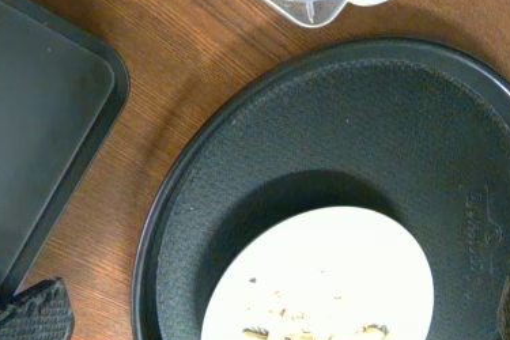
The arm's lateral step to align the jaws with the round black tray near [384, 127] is seven centimetres right.
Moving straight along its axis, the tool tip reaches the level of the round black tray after twenty-four centimetres.
